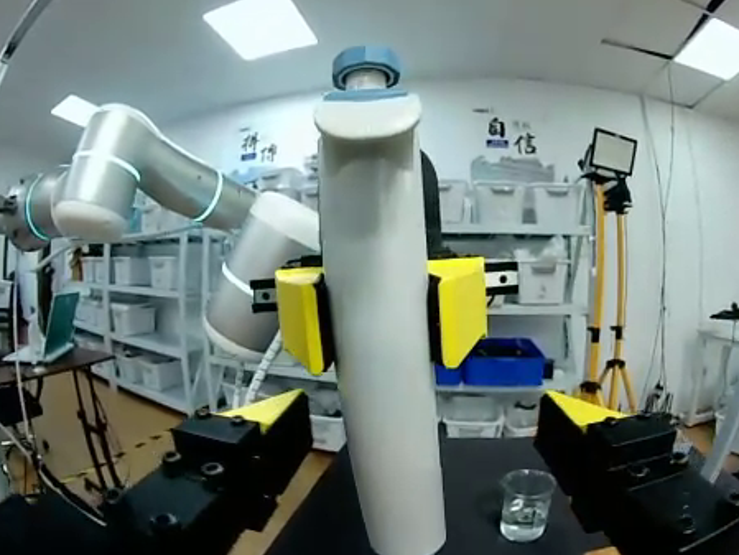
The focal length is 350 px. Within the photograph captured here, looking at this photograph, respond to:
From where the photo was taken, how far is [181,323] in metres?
2.16

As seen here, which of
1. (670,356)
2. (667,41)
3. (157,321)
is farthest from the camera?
(157,321)

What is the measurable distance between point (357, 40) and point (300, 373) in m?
2.15

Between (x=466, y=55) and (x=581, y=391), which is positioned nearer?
(x=581, y=391)

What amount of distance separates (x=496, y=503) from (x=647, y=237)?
241.7 centimetres

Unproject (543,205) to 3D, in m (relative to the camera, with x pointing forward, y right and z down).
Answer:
(1.640, 0.910, -0.387)

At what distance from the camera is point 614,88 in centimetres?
193.1

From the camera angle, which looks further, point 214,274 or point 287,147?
point 287,147

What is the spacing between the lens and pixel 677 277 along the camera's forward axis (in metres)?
1.83

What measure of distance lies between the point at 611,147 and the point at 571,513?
162.9 cm

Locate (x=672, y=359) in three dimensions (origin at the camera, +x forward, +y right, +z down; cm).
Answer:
(181.5, 223.4, 64.9)

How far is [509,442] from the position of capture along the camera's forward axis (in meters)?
0.60

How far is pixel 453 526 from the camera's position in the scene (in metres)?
0.36

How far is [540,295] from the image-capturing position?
1.59 m

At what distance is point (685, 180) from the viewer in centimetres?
180.1

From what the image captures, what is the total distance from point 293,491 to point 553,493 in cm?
149.1

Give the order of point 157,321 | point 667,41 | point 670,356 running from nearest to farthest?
point 667,41
point 670,356
point 157,321

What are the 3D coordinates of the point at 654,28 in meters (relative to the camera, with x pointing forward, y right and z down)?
(1.139, 1.632, -1.544)

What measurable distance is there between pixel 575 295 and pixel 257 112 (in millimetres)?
2903

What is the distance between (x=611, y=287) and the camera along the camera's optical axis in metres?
1.94

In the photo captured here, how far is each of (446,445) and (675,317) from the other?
2.42m

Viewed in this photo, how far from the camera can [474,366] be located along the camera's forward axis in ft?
5.40

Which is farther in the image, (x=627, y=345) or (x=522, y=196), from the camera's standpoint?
(x=627, y=345)
